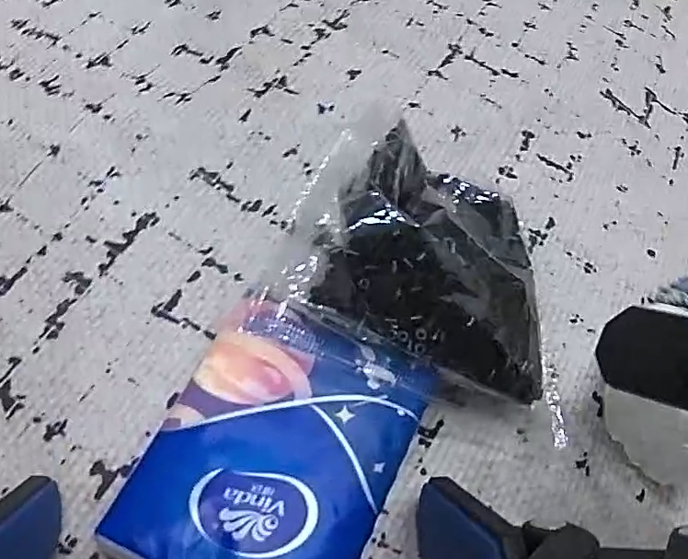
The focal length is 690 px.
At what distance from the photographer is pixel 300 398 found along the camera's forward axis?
0.466ft

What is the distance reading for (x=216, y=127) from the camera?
0.204 metres

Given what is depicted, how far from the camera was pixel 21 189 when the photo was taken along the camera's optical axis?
182mm

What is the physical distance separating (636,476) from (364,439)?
7.9cm

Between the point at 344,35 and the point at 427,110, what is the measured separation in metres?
0.043

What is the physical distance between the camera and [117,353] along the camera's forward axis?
0.535 ft

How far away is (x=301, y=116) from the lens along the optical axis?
211 millimetres

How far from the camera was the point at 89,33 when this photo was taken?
8.63 inches

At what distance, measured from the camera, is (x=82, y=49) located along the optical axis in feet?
0.703

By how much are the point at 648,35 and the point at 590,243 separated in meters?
0.154

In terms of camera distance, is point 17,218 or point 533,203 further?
point 533,203

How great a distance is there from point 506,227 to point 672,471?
0.076m

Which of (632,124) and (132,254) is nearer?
(132,254)

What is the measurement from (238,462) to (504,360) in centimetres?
6.7

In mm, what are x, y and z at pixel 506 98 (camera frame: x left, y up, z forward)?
(-59, 65, 236)

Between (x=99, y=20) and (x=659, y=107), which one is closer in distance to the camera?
(x=99, y=20)

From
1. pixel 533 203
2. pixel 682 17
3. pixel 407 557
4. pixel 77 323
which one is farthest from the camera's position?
pixel 682 17

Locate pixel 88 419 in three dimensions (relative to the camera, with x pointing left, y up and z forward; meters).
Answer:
(0.060, -0.033, 0.152)

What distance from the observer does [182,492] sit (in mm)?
126

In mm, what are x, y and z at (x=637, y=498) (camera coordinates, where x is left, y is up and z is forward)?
(-78, -55, 160)

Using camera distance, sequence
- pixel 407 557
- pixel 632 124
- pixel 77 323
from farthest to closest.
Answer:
pixel 632 124, pixel 77 323, pixel 407 557

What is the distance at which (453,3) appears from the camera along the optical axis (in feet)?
0.864

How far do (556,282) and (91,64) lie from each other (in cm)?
16.4
